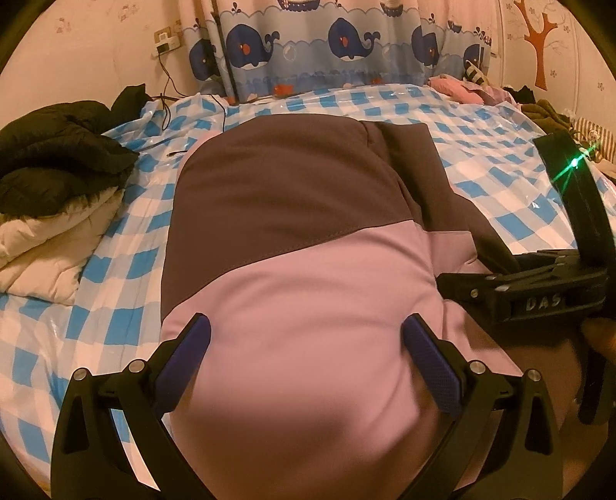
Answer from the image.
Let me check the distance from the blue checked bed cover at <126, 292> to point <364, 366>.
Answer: 12.7 in
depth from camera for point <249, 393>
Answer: 3.6 in
